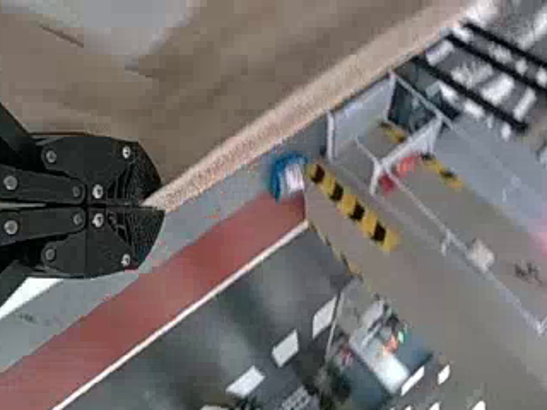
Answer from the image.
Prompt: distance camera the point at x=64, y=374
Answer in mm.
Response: About 2457 mm

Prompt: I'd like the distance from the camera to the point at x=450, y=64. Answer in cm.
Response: About 281.1 cm

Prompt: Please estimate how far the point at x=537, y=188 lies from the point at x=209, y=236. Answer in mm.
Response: About 2142 mm

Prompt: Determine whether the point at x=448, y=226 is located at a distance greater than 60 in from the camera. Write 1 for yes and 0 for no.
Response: 1

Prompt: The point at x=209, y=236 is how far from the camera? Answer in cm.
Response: About 241.7 cm

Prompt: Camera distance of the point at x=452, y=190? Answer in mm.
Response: About 2336 mm

